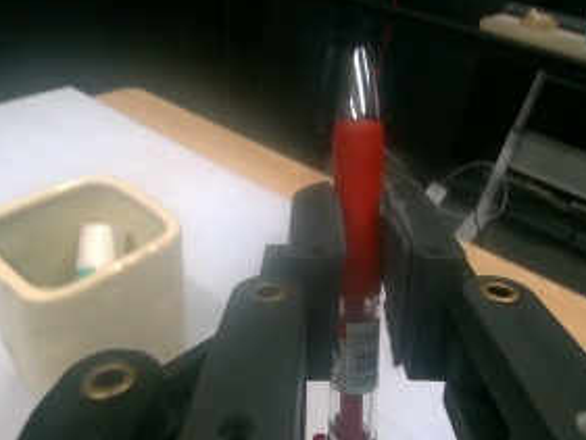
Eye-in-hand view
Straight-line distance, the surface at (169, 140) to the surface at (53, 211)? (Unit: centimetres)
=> Approximately 29.0 centimetres.
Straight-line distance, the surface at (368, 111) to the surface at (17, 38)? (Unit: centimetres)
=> Approximately 131.3 centimetres.
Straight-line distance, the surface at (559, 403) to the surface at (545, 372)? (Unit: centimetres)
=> Approximately 0.5 centimetres.
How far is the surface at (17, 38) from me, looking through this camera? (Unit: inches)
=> It's 44.4 inches away.
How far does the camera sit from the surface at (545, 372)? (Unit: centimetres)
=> About 5.3 centimetres from the camera.
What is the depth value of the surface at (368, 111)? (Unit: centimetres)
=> The camera is 9.2 centimetres from the surface at (368, 111).
